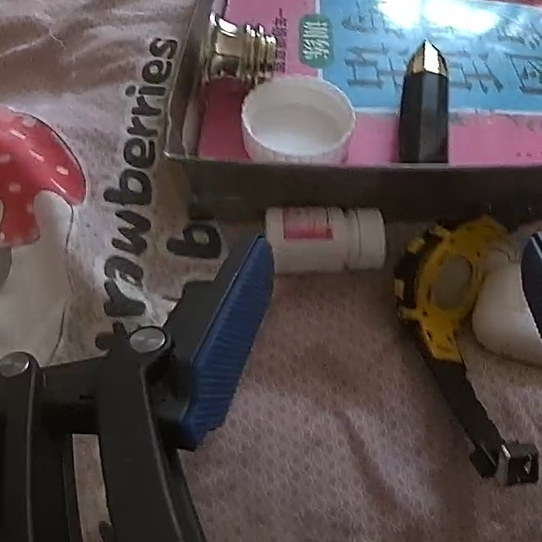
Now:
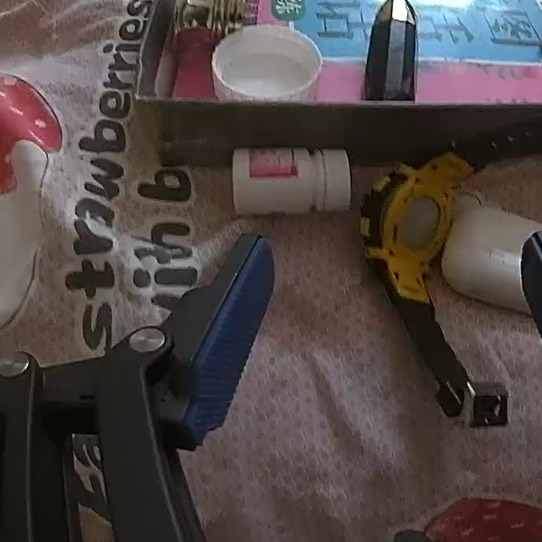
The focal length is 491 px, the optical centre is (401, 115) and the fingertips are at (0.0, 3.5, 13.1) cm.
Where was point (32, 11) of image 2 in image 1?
[50, 46]
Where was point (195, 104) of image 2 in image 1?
[228, 163]
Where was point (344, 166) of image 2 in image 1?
[378, 227]
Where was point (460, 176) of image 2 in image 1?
[493, 235]
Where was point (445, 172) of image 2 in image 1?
[478, 233]
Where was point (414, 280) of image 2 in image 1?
[446, 339]
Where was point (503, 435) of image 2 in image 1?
[531, 489]
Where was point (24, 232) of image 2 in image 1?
[50, 288]
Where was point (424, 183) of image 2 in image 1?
[457, 244]
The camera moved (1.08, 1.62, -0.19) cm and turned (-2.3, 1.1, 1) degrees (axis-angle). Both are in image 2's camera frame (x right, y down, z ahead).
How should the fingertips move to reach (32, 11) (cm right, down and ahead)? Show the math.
Same point in image 1: (50, 46)
Lens distortion: too large to triangulate
Estimated depth ≈ 22.4 cm
Right of the camera ≈ -21.8 cm
Down from the camera ≈ -6.1 cm
Offset = (right, down, depth) - fingertips = (-21.8, -6.1, 22.4) - (0.0, 3.5, 13.1) = (-21.8, -9.6, 9.3) cm
Would closing now pinch that exact spot? no
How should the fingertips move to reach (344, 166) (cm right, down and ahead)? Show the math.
Same point in image 1: (378, 227)
Lens distortion: small
Corrected for the turn = (378, 227) rotated by (2.3, -1.1, -1) degrees = (371, 207)
Disparity in y = 207 - 166 = 41 px
Pixels from centre = 207 - 115 = 92 px
Depth = (focal length · move down - pixels from centre · move ahead) / disparity = (491 · 1.62 - 92 · (-0.19)) / 41 = (795.42 - (-17.48)) / 41 = 812.9 / 41 = 19.8 cm
Right of the camera = (x - centre x) · depth / focal length = (344 - 401) · 19.8 / 491 = -2.3 cm
Down from the camera = (y - centre y) · depth / focal length = (166 - 115) · 19.8 / 491 = 2.1 cm
Offset = (right, down, depth) - fingertips = (-2.3, 2.1, 19.8) - (0.0, 3.5, 13.1) = (-2.3, -1.4, 6.7) cm
Would closing now pinch that exact spot? no
